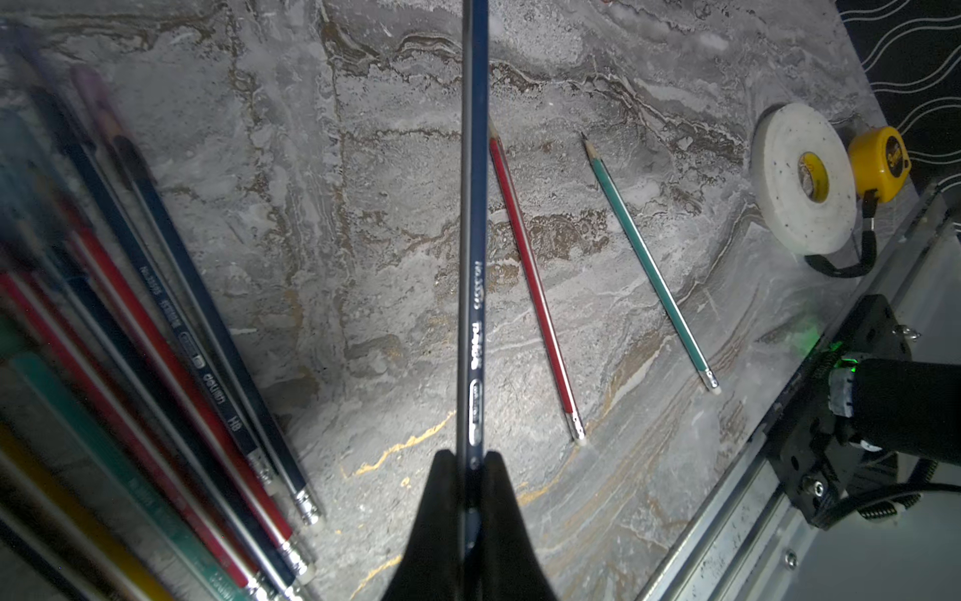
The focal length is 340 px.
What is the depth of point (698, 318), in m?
0.236
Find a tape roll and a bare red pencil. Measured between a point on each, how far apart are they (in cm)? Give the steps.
Tape roll: at (802, 176), depth ~ 29.2 cm
Bare red pencil: at (498, 155), depth ~ 19.1 cm
Gap in the image plane ~ 27.4 cm
Depth gap = 29.2 - 19.1 = 10.1 cm
Distance = sqrt(gap in the image plane**2 + depth gap**2) = sqrt(27.4**2 + 10.1**2) = 29.2 cm
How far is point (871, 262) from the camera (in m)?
0.303
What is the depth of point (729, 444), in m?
0.234
